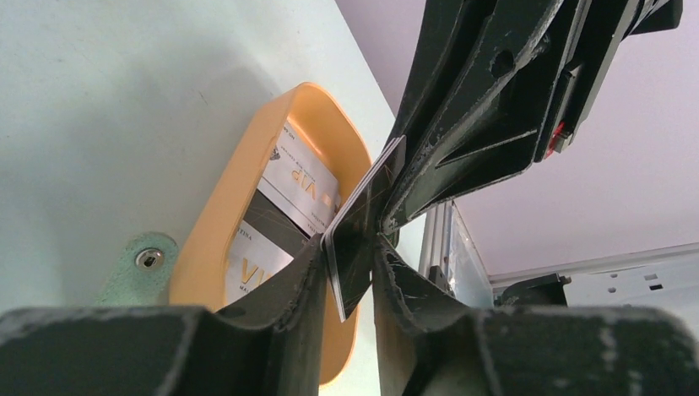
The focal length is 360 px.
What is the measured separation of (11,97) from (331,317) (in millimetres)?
183

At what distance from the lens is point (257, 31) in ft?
0.930

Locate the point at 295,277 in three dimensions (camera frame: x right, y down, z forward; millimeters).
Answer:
(-14, 21, 96)

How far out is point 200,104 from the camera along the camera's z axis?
0.705 ft

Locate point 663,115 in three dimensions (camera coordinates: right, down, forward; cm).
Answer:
(42.9, -11.3, 48.7)

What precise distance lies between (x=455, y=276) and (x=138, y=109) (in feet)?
1.544

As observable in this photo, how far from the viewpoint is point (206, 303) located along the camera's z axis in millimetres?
144

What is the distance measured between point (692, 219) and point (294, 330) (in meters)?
0.749

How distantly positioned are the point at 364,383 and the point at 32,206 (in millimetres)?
241

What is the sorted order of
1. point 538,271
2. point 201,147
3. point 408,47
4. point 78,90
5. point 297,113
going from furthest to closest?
point 538,271 → point 408,47 → point 297,113 → point 201,147 → point 78,90

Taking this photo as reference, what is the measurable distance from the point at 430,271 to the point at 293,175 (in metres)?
0.275

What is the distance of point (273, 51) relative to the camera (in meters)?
0.296

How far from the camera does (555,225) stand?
643mm

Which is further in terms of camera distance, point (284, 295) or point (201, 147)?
point (201, 147)

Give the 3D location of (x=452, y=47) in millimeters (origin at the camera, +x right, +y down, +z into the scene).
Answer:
(39, -57, 137)

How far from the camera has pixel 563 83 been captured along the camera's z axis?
0.143 metres

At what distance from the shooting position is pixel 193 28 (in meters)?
0.226

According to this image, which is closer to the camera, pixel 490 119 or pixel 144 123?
pixel 490 119

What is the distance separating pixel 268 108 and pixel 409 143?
0.123 m

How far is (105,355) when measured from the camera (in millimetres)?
31

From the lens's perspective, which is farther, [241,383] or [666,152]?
[666,152]

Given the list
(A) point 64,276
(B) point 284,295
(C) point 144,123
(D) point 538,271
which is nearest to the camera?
(B) point 284,295

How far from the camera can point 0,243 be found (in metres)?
0.124
